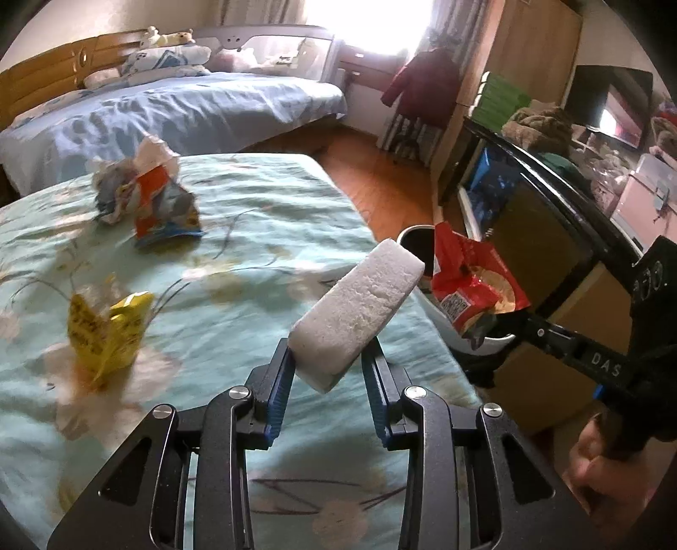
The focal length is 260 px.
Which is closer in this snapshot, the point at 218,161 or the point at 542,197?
the point at 218,161

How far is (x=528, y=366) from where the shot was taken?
0.374 meters

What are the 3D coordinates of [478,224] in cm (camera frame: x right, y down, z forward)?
(54.7, -19.5, 81.3)

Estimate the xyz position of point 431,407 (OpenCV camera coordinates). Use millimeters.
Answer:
(32, 39, 68)

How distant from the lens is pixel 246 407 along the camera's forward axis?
0.073 metres

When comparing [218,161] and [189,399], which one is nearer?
[189,399]

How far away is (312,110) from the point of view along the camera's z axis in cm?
115.7

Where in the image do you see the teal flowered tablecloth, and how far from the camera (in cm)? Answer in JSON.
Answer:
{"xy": [254, 211], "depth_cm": 25.5}

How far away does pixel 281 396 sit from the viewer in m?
0.084

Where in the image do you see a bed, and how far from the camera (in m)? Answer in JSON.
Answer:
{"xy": [169, 114], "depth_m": 0.441}

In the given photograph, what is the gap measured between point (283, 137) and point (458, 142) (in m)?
1.056

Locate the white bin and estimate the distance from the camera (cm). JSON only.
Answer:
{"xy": [412, 235], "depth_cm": 34.4}

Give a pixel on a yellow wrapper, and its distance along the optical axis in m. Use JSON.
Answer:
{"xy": [105, 330], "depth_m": 0.091}

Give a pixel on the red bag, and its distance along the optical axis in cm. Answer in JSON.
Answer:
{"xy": [470, 283], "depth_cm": 14.8}

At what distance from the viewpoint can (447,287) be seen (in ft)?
0.503

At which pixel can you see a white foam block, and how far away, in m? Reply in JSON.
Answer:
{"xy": [359, 309], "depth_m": 0.109}

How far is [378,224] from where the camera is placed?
1.252m

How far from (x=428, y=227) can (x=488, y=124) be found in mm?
1354

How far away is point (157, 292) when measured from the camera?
0.543ft

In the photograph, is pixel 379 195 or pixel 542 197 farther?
pixel 379 195

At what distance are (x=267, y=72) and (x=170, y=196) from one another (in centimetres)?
202.7

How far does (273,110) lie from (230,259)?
87.1 centimetres

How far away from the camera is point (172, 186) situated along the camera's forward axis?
0.630 feet
